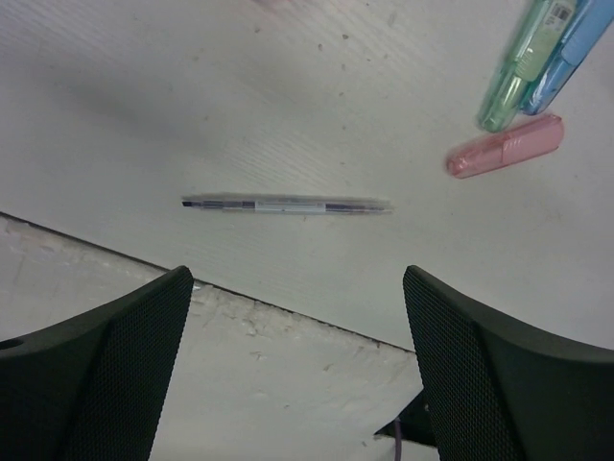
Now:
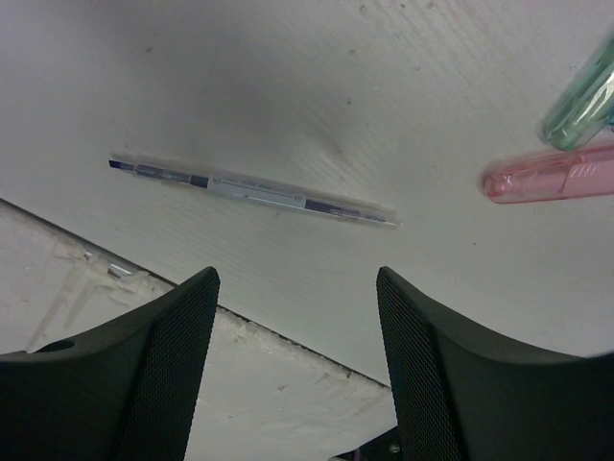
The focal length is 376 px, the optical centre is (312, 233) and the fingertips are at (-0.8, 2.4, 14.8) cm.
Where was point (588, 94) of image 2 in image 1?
[500, 92]
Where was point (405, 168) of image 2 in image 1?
[390, 167]
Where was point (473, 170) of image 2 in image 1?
[438, 158]
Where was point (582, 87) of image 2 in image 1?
[496, 89]
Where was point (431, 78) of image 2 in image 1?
[396, 101]
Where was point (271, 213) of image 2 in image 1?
[300, 219]
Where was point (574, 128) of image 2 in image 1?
[498, 116]
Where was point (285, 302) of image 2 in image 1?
[319, 290]
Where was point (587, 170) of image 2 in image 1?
[515, 143]
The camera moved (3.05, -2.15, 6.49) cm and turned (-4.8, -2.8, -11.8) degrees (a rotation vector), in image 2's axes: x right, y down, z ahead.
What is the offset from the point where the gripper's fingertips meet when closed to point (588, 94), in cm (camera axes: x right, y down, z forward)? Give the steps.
Same point in image 1: (500, 92)
Lens distortion: small
Corrected for the turn = (500, 92) rotated by (4.8, 2.8, 11.8) degrees = (560, 97)
Parallax in x = 560 - 588 = -28 px
Pixels from centre = 560 - 312 = 248 px
Depth = (focal length · move right - pixels from centre · move ahead) / parallax = (376 · 3.05 - 248 · 6.49) / (-28) = (1146.8 - 1609.52) / (-28) = -462.72 / (-28) = 16.5 cm
Right of the camera ≈ 12.3 cm
Down from the camera ≈ -6.1 cm
Offset = (right, down, depth) - fingertips = (12.3, -6.1, 16.5) - (-0.8, 2.4, 14.8) = (13.1, -8.5, 1.7) cm
Between the fingers? no
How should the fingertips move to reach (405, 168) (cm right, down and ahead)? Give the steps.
Same point in image 1: (390, 167)
Lens distortion: small
Corrected for the turn = (390, 167) rotated by (4.8, 2.8, 11.8) degrees = (426, 153)
Parallax in x = 426 - 405 = 21 px
Pixels from centre = 426 - 312 = 114 px
Depth = (focal length · move right - pixels from centre · move ahead) / parallax = (376 · 3.05 - 114 · 6.49) / 21 = (1146.8 - 739.86) / 21 = 406.94 / 21 = 19.4 cm
Right of the camera = (x - centre x) · depth / focal length = (405 - 312) · 19.4 / 376 = 4.8 cm
Down from the camera = (y - centre y) · depth / focal length = (168 - 233) · 19.4 / 376 = -3.4 cm
Offset = (right, down, depth) - fingertips = (4.8, -3.4, 19.4) - (-0.8, 2.4, 14.8) = (5.6, -5.8, 4.6) cm
Between the fingers? no
